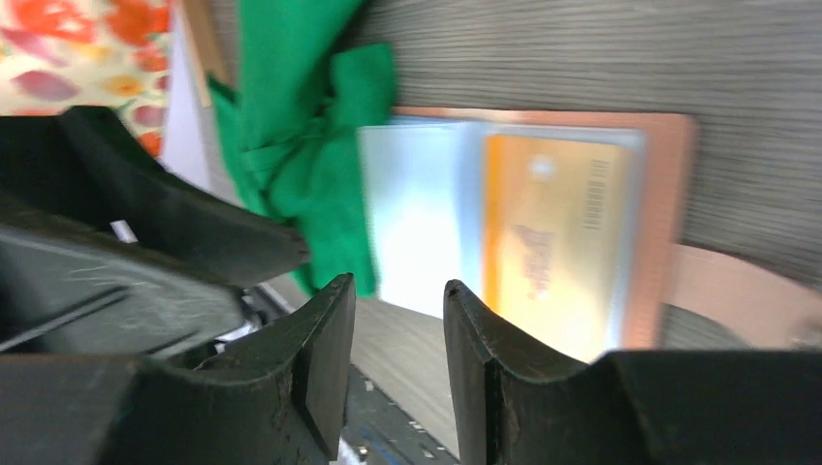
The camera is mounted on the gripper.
lateral correction for the gold card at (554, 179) - right
the gold card forward offset from the jaw tips along the gripper's axis - 3.5 cm
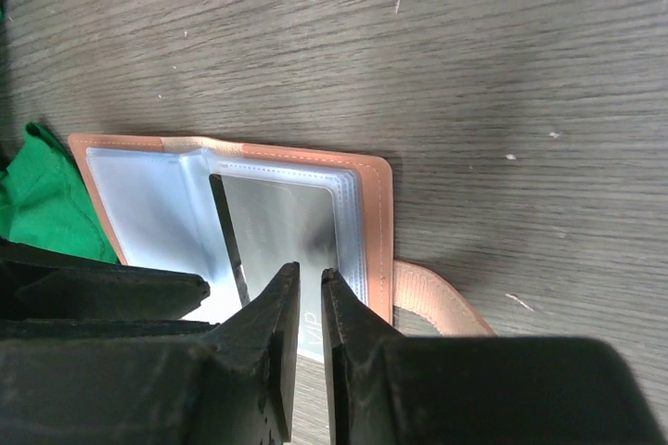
lateral correction for the green cloth at (25, 201) - left
the green cloth at (25, 201) forward offset from the jaw tips along the gripper's axis - 10.2 cm
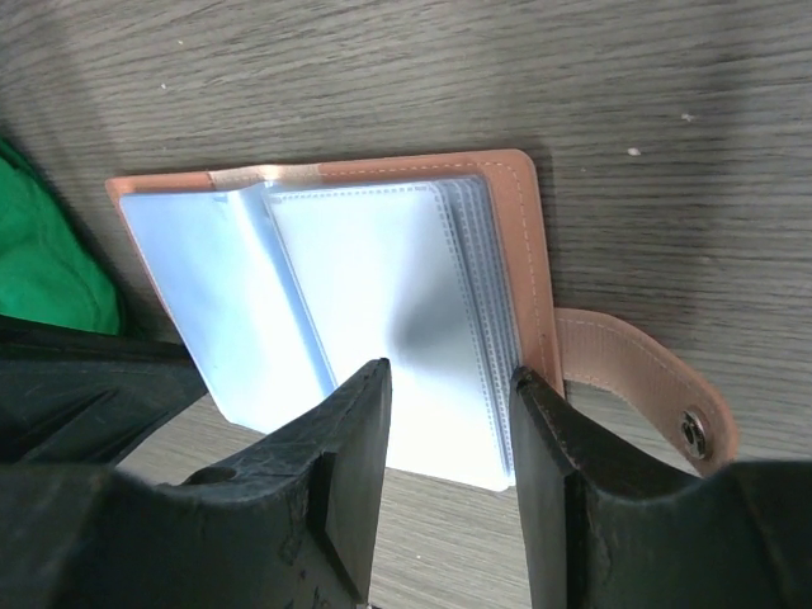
lateral correction for the green cloth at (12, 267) - left
the green cloth forward offset from the jaw tips along the gripper's axis - 8.5 cm
